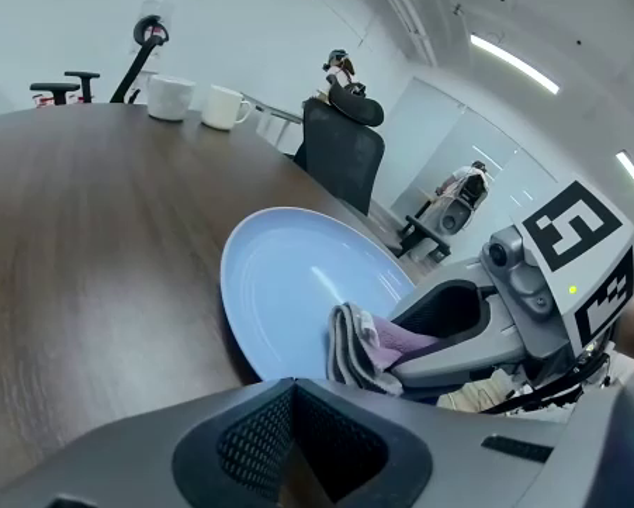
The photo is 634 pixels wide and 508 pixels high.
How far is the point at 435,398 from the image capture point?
0.497ft

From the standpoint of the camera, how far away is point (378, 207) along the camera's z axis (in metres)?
4.138

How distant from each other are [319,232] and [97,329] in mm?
256

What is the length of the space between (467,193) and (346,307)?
3093 millimetres

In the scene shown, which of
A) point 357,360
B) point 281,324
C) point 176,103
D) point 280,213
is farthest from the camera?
point 176,103

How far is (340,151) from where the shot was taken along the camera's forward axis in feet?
2.957

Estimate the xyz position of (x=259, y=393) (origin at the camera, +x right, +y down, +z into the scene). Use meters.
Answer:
(-0.025, 0.062, 0.080)

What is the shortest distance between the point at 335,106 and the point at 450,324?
93.1cm

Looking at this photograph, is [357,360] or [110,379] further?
[357,360]

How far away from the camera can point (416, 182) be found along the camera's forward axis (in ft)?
12.758

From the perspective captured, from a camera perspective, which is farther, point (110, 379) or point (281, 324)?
point (281, 324)

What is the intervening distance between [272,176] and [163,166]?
195 mm

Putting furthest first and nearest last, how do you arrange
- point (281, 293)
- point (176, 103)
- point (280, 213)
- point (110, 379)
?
1. point (176, 103)
2. point (280, 213)
3. point (281, 293)
4. point (110, 379)

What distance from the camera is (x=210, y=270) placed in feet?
0.563

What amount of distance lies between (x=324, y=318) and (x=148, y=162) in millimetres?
311

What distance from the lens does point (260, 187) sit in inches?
13.22

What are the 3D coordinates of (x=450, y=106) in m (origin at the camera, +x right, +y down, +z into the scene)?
(2.552, -2.814, 3.381)

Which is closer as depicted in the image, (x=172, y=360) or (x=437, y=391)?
(x=172, y=360)

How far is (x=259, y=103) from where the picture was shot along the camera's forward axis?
6.112 ft

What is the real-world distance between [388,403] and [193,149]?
43.1 cm

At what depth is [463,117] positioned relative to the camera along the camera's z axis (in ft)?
10.840

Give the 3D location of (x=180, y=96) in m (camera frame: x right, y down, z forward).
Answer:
(-0.279, -0.352, 0.355)

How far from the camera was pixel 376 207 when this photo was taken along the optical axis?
403.8cm
